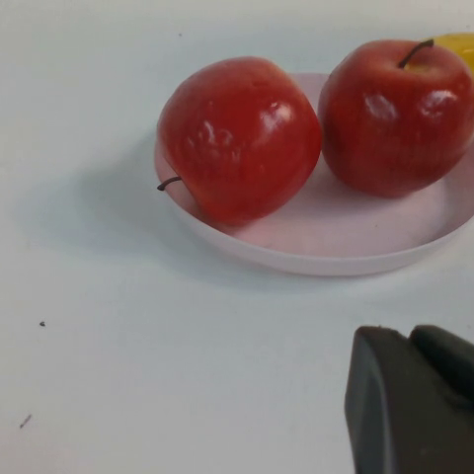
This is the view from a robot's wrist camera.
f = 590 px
What's the grasp width for the apple located at column 238, row 128? In cm, please.
7.7

Hey, which is nearer the camera, the yellow banana located at column 471, row 46 or the apple located at column 238, row 128?
apple

How far back from the lens is the pink plate located at column 337, row 231? In cm, please.
31.6

